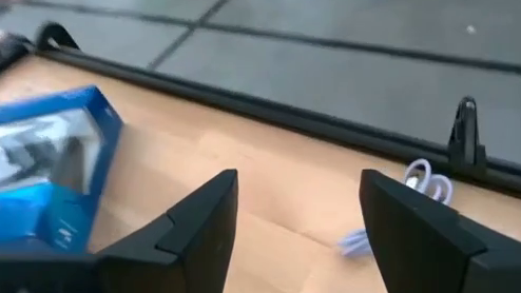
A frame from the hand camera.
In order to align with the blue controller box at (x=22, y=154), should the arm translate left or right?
Left
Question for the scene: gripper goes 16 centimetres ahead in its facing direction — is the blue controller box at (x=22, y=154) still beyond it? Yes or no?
Yes
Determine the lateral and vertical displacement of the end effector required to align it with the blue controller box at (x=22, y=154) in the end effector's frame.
26.5 centimetres left, 8.7 centimetres down
